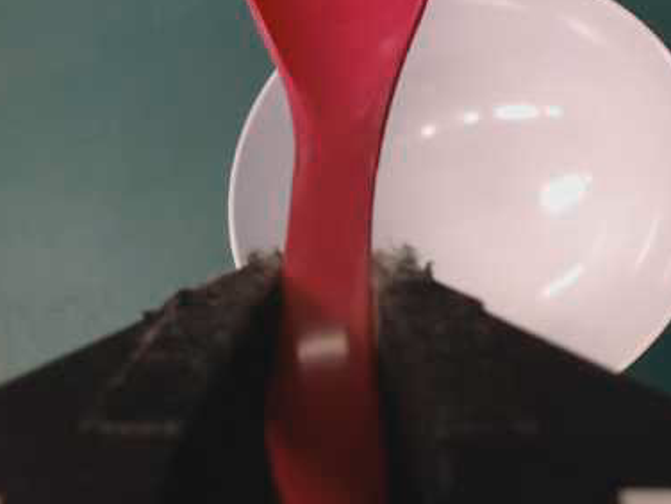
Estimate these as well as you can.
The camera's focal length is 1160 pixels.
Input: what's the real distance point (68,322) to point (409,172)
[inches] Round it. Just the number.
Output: 6
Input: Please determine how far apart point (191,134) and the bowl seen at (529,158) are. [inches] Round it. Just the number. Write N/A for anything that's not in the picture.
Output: 6
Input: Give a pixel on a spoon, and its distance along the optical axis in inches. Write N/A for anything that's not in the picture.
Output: (336,59), 7 in
